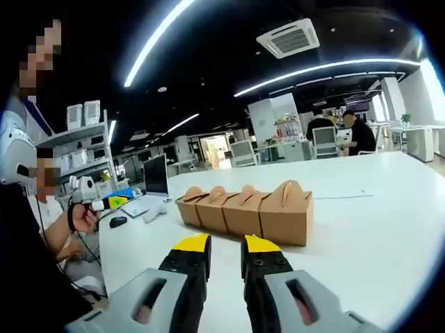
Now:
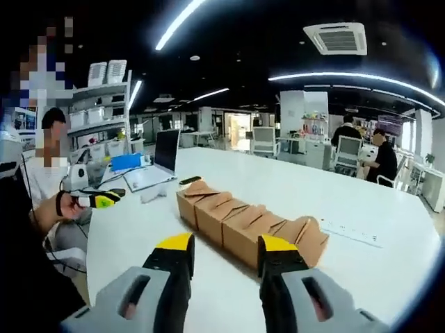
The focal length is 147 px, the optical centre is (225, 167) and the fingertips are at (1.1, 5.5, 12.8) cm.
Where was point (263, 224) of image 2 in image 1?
[255, 199]
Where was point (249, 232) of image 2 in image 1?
[245, 206]
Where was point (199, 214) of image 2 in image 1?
[201, 210]
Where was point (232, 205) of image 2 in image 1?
[226, 195]
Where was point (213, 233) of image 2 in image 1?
[217, 223]
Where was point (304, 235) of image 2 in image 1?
[288, 194]
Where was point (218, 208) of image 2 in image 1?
[216, 200]
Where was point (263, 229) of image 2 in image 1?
[256, 203]
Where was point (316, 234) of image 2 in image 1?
[299, 192]
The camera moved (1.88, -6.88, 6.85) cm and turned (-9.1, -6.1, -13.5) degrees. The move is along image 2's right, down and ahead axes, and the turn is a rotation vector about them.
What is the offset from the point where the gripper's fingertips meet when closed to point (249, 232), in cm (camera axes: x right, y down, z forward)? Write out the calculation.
Match in image 1: (245, 206)
Lens distortion: too large to triangulate
Estimated depth: about 24.1 cm
Right of the camera: about 4.2 cm
Down from the camera: about 11.5 cm
From the fingertips = (right, down, depth) - fingertips = (4.2, 11.5, 24.1) - (1.1, 5.5, 12.8) = (3.1, 6.0, 11.3) cm
Between the fingers? no
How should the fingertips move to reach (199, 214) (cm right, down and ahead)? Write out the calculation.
Match in image 1: (201, 210)
Lens distortion: small
Without the rotation = (201, 210) rotated by (9.1, 6.1, 13.5) degrees = (211, 181)
Shift in y = 181 - 214 = -33 px
Pixels from centre = 181 - 167 = 14 px
Depth = (focal length * move down - pixels from centre * move ahead) / shift = (147 * (-6.88) - 14 * 6.85) / (-33) = (-1011.36 - 95.9) / (-33) = -1107.26 / (-33) = 33.6 cm
Right of the camera: about -6.2 cm
Down from the camera: about 11.3 cm
From the fingertips = (right, down, depth) - fingertips = (-6.2, 11.3, 33.6) - (1.1, 5.5, 12.8) = (-7.3, 5.8, 20.8) cm
Between the fingers? no
